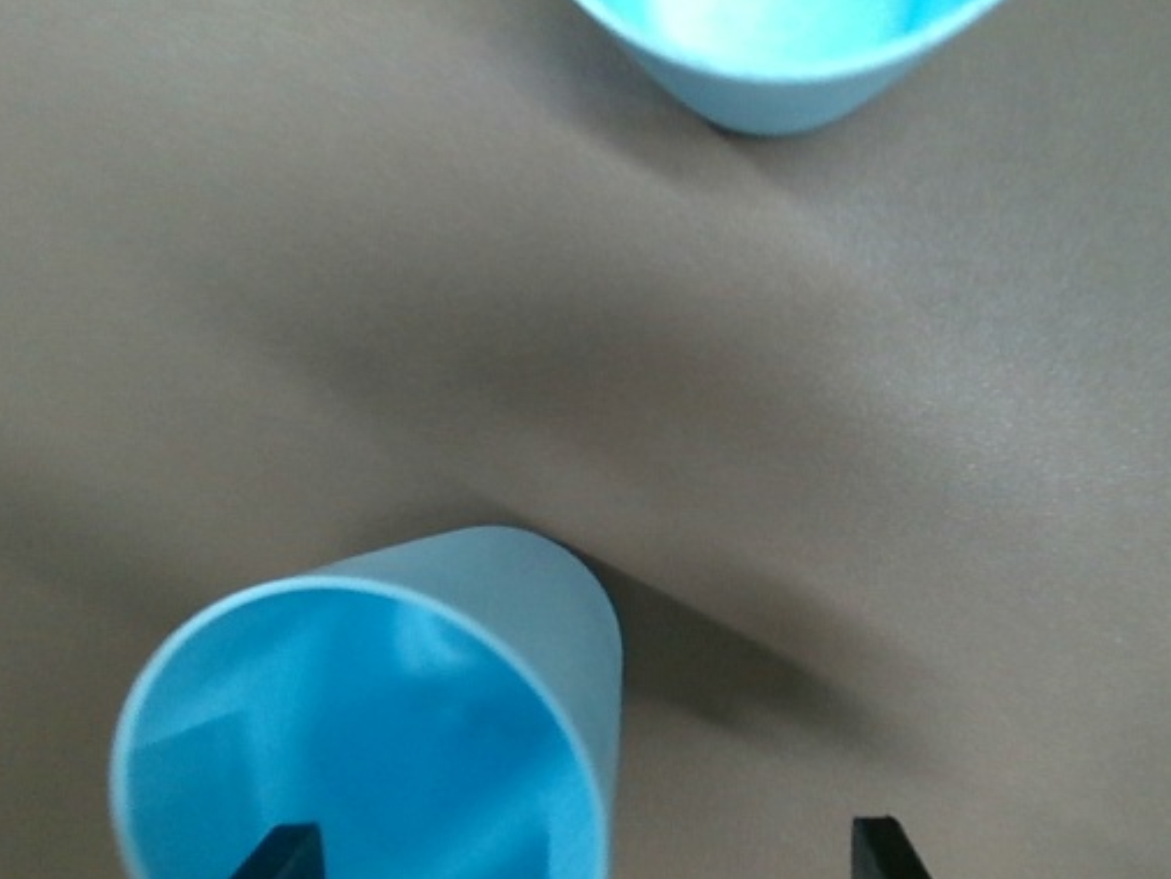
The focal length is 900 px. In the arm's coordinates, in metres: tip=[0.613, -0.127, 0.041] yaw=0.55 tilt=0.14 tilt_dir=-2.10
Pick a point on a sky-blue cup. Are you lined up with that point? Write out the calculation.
Sky-blue cup: at (409, 696)
Spot straight below the gripper: (591, 831)
Gap right in the image: about -0.052 m
Gap up in the image: about 0.006 m
Image right, in the arm's axes = (cos(yaw), sin(yaw)) = (cos(0.55), sin(0.55)) = (0.853, 0.523)
Image up, in the arm's axes = (-sin(yaw), cos(yaw)) = (-0.523, 0.853)
Move = gap right * image right + gap up * image up = -0.052 * (0.853, 0.523) + 0.006 * (-0.523, 0.853) = (-0.047, -0.022) m
New position = tip + move = (0.613, -0.127) + (-0.047, -0.022) = (0.566, -0.149) m
Length of the move = sqrt((-0.047)^2 + (-0.022)^2) = 0.052 m
Lined up (within 0.02 m)? 0.052 >= 0.02, so no
